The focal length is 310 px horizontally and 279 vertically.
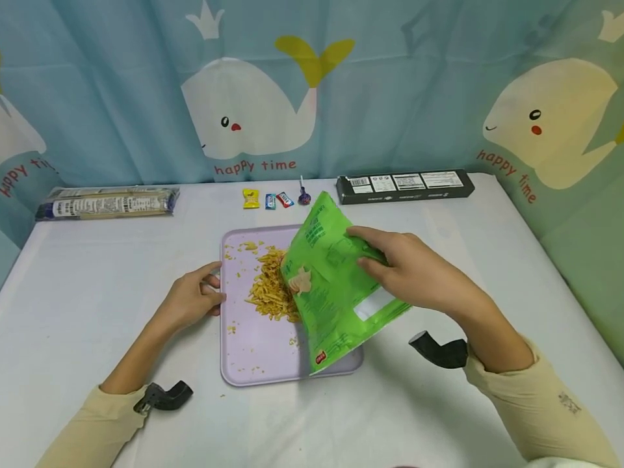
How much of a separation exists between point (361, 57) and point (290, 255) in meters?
0.369

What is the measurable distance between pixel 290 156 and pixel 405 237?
408 mm

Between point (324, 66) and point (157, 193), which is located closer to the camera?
point (324, 66)

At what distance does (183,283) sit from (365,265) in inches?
10.89

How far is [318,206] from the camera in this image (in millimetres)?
476

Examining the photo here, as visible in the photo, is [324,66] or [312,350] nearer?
[312,350]

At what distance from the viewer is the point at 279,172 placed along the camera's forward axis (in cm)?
68.7

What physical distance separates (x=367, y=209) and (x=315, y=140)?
20.0 centimetres

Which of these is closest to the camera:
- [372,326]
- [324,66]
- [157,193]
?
[372,326]

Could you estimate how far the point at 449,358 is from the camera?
1.137 feet

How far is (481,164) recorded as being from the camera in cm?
76.3

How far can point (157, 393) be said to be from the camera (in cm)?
38.7

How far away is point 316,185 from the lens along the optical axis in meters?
0.725

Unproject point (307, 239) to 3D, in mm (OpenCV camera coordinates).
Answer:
(-6, 8, 446)

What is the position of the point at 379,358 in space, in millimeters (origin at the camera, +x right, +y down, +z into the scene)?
(101, 209, 476)

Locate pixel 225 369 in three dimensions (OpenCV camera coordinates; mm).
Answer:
(-130, 226, 453)

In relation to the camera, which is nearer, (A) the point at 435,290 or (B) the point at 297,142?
(A) the point at 435,290

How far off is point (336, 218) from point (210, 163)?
13.37 inches

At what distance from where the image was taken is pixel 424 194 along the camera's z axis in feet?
2.229

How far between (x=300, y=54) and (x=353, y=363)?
525mm

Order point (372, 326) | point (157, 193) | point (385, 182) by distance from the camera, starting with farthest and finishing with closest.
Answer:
point (385, 182), point (157, 193), point (372, 326)

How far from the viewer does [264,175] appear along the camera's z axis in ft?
2.279

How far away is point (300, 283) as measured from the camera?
18.03 inches
